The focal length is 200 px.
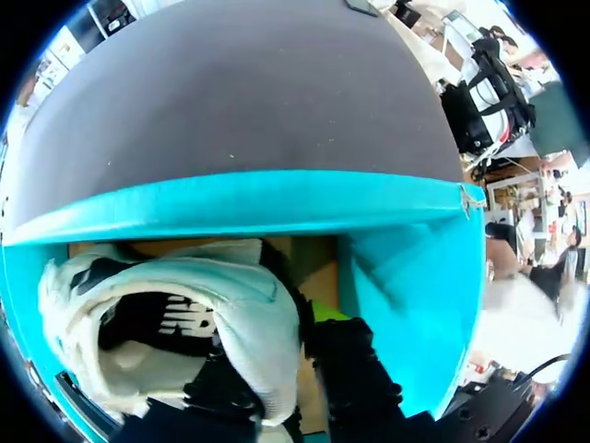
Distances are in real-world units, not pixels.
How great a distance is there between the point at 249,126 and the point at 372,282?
17.4 cm

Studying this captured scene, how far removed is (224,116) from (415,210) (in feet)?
0.649

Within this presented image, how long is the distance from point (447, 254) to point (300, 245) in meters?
0.127

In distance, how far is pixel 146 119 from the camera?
0.519 ft

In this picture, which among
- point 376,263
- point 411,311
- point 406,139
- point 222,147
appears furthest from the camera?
point 406,139

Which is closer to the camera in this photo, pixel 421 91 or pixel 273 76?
pixel 273 76

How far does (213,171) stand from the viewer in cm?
16.6

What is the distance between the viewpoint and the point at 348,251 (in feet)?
0.478

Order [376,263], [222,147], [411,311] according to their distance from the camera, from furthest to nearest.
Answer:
[222,147]
[376,263]
[411,311]

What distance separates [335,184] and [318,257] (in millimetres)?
139

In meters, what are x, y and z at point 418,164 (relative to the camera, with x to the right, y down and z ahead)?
(0.153, -0.075, 0.195)

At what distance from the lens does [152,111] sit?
16.0 centimetres

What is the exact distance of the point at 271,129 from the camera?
0.575 feet

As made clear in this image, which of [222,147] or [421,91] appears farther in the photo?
[421,91]

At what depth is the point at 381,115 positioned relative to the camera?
0.632 ft

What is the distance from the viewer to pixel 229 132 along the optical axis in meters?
0.170

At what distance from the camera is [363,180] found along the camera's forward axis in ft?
0.121

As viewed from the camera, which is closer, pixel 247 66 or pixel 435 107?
pixel 247 66

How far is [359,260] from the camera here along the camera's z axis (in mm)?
123

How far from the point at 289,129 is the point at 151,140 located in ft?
0.509

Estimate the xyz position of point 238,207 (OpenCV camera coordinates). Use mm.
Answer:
(-10, -4, 36)

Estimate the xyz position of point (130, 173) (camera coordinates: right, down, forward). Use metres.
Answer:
(-0.181, -0.058, 0.154)

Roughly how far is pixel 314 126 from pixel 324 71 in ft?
0.314
